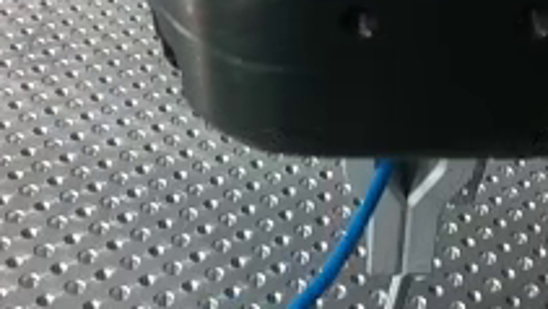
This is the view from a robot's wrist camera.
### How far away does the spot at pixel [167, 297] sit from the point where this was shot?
14 inches

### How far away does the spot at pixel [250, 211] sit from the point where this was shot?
17 inches

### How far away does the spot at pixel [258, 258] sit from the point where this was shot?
15 inches

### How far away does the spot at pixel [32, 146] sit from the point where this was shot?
17 inches

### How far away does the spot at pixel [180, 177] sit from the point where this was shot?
17 inches

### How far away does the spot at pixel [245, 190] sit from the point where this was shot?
17 inches

